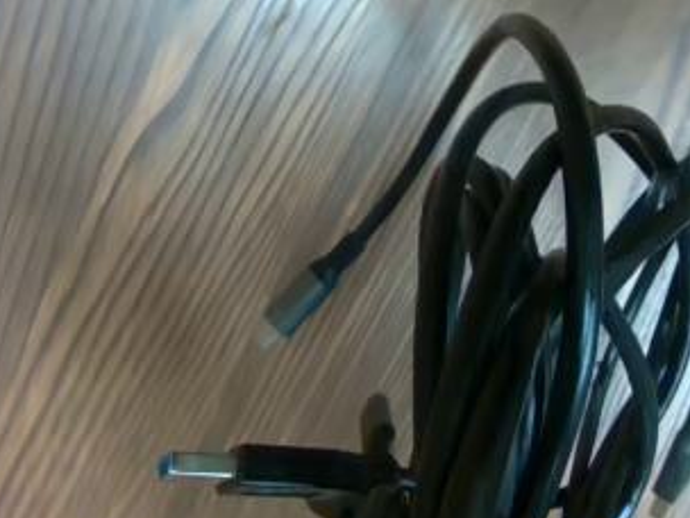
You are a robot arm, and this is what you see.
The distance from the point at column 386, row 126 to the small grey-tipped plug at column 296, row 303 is 7.5 cm.
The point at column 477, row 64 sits 26.5 cm from the camera.
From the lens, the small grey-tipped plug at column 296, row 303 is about 28.7 cm away.
